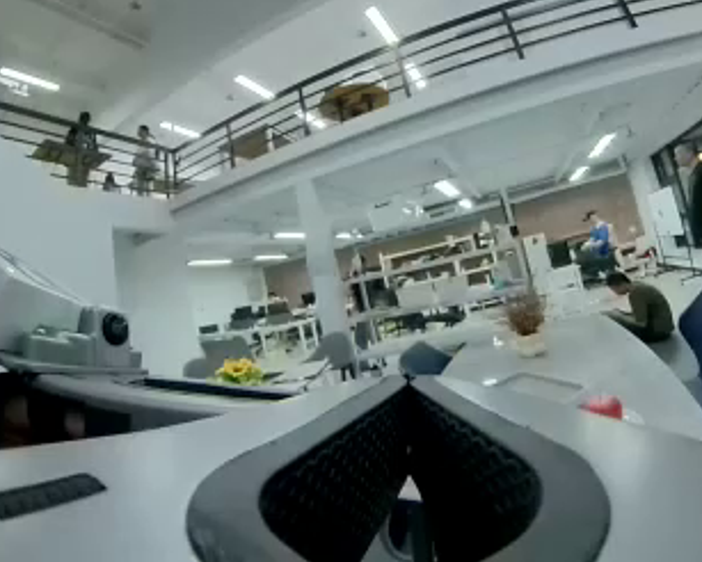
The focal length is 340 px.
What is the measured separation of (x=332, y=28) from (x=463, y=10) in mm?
2380

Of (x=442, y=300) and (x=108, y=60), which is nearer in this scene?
(x=442, y=300)

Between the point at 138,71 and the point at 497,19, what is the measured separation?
18.910ft

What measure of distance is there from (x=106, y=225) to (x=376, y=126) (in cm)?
264.9

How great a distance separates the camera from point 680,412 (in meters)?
0.481

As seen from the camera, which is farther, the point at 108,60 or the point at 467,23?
the point at 108,60

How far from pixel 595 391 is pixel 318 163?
11.483ft

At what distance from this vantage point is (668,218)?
4.339m

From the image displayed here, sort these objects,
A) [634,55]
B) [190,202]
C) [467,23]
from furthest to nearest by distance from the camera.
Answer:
[190,202] > [467,23] > [634,55]

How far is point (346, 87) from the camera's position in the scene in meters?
3.691

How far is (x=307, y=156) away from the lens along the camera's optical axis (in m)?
3.694

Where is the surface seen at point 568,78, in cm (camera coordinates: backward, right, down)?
(-242.6, 198.1, -182.4)

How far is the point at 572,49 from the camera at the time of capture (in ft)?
7.568

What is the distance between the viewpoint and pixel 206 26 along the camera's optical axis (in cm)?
418.0

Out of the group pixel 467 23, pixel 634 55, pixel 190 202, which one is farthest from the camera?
pixel 190 202

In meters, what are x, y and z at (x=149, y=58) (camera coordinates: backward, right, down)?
(-4.687, -3.475, -3.455)

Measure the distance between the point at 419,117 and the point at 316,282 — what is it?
6.691 feet

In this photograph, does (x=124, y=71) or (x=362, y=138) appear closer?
(x=362, y=138)

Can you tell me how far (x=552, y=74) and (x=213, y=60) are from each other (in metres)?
5.003

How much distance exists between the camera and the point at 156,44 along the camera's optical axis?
4.445 meters

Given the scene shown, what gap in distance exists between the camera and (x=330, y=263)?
12.369 ft

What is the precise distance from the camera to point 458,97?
2.839 m

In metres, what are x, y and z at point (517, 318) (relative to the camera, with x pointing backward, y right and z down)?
(-1.106, 0.561, 0.144)
